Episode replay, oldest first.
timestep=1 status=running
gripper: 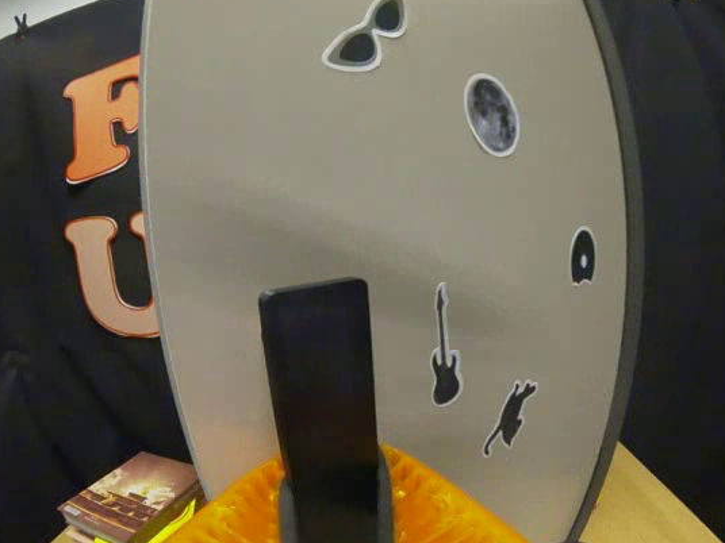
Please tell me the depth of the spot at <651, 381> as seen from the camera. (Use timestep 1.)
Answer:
0.858 m.
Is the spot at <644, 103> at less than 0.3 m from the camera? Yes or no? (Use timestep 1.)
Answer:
No.
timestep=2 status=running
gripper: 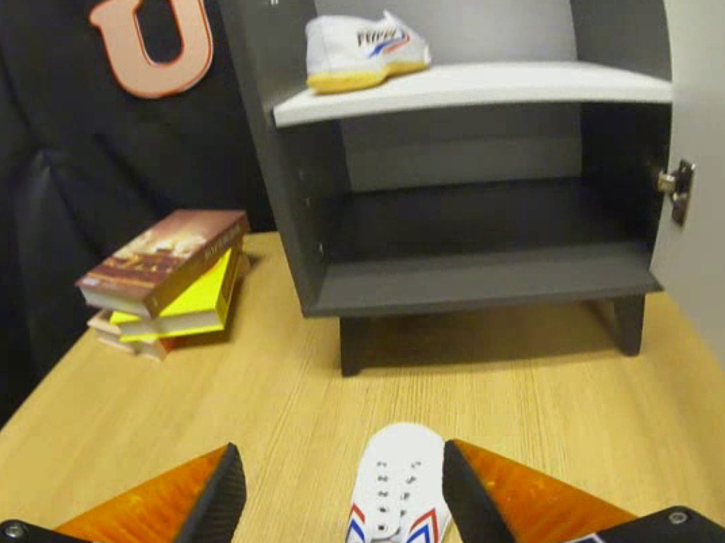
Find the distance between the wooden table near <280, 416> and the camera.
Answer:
0.434 m.
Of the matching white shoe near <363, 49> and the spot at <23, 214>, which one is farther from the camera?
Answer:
The spot at <23, 214>.
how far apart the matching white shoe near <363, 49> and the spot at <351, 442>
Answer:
0.397 m.
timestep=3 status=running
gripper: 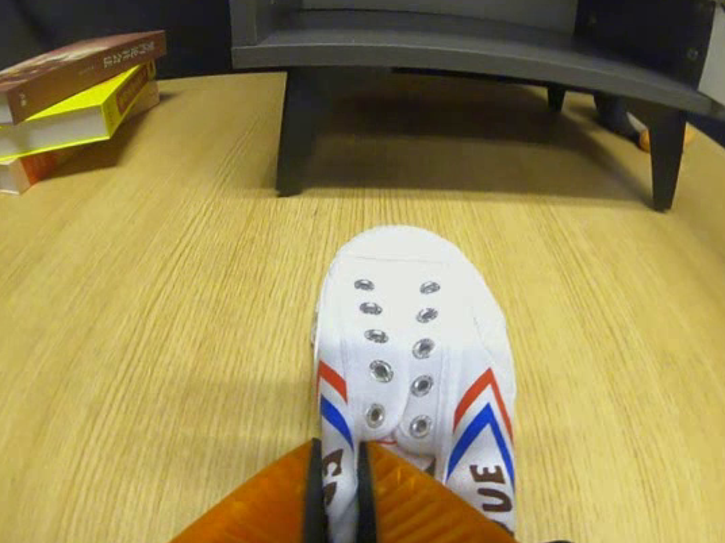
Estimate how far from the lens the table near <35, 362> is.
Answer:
0.194 m.
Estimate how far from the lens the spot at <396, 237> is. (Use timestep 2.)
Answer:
0.482 m.
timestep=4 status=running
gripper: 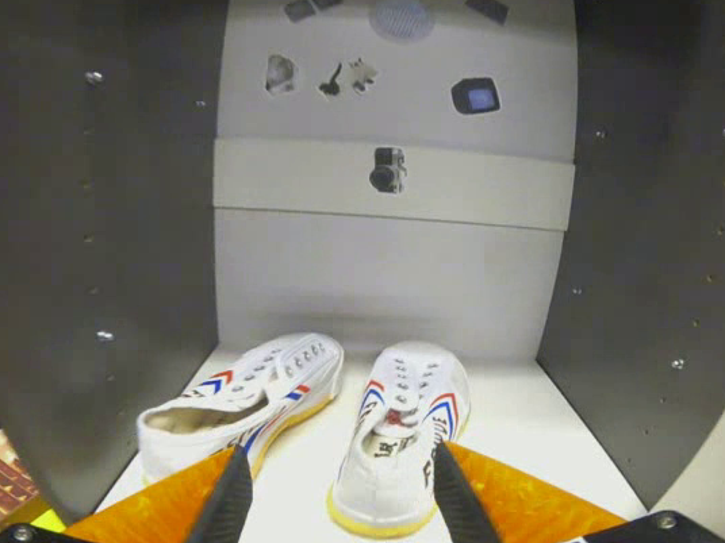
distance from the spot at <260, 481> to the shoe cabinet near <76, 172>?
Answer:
0.229 m.
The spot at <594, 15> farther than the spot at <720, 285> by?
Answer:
0.114 m.
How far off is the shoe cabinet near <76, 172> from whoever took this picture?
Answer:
0.177 m.
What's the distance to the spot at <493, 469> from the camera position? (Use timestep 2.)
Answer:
0.119 m.
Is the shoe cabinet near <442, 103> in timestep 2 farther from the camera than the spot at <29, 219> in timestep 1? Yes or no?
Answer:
No.
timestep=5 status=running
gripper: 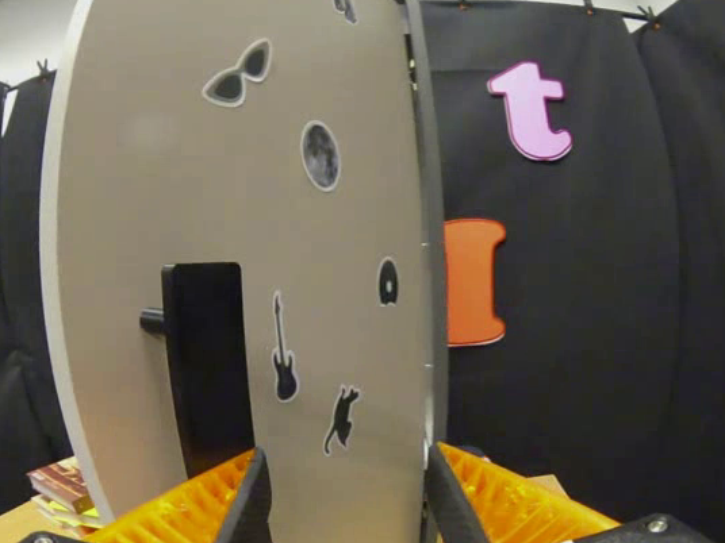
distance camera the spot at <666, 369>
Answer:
0.892 m.
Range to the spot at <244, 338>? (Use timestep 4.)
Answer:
0.430 m.
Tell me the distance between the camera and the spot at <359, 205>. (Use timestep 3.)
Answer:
0.310 m.
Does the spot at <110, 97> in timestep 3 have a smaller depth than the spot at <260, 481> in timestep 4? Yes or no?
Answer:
No.
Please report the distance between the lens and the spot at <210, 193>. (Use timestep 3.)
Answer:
0.321 m.
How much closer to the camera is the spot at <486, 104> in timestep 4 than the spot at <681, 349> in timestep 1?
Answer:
0.473 m.
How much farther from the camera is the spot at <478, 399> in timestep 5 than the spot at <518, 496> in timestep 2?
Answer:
0.839 m.
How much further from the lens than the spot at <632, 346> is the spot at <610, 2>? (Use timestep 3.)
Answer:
0.118 m.
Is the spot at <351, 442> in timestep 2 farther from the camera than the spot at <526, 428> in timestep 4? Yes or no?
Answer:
Yes.
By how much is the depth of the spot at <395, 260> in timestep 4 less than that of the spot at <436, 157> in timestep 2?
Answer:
0.175 m.
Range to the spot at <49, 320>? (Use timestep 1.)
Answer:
0.793 m.
